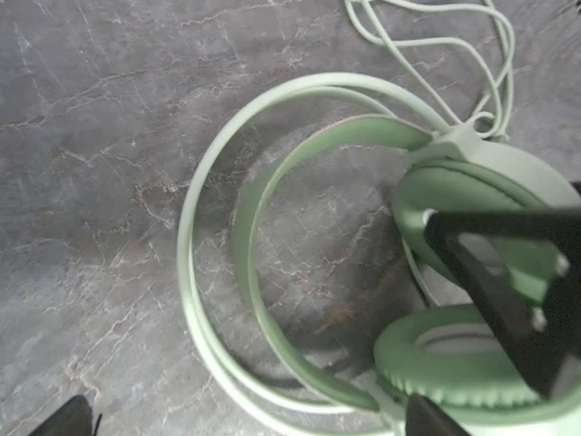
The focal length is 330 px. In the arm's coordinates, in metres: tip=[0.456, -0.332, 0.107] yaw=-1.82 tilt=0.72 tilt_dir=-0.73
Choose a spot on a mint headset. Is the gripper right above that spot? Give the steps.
Mint headset: at (468, 173)
Going straight down, the gripper lands at: (180, 347)
Error right in the image ~ 0.126 m
Error up in the image ~ 0.083 m
Image right, in the arm's axes = (cos(yaw), sin(yaw)) = (cos(-1.82), sin(-1.82)) = (-0.247, -0.969)
Image up, in the arm's axes = (-sin(yaw), cos(yaw)) = (0.969, -0.247)
Move = error right * image right + error up * image up = 0.126 * (-0.247, -0.969) + 0.083 * (0.969, -0.247) = (0.049, -0.143) m
Target = tip + move = (0.456, -0.332) + (0.049, -0.143) = (0.505, -0.475) m
Distance to move = sqrt(0.049**2 + (-0.143)**2) = 0.151 m
Lined up (within 0.02 m)? 0.151 >= 0.02, so no
